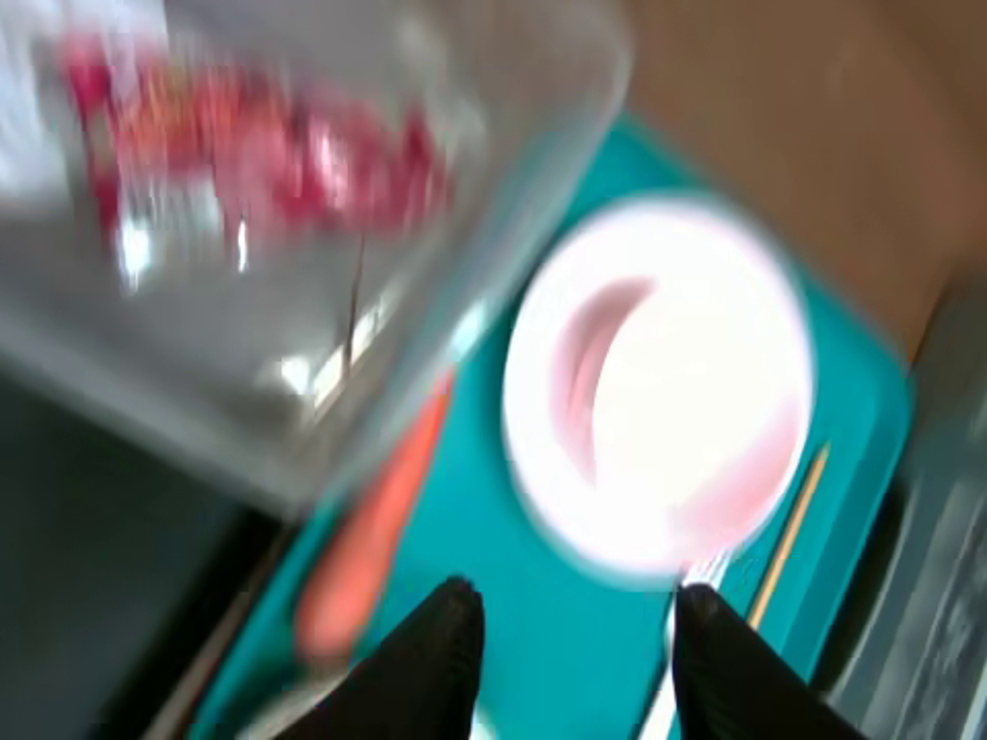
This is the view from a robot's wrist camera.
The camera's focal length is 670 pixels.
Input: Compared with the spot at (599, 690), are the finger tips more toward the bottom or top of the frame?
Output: The finger tips are closer to the top edge than the spot at (599, 690).
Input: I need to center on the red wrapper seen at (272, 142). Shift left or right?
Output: left
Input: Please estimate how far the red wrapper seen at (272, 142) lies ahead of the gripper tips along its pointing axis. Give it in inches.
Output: 7.2 in ahead.
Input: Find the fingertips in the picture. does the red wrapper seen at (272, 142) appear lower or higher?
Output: In the picture, the red wrapper seen at (272, 142) appears higher than the fingertips.
